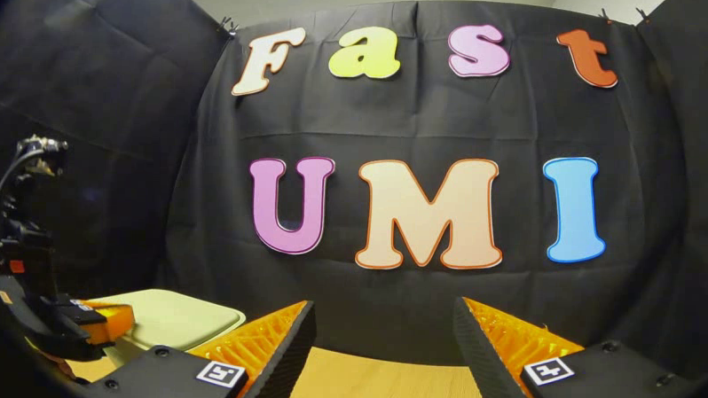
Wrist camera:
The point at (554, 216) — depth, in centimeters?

59.4 cm

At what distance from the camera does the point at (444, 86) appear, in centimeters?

75.9 cm

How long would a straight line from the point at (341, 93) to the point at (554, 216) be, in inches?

29.3 in

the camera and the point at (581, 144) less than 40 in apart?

yes

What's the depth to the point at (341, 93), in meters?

0.822 m

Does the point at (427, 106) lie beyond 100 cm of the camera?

no

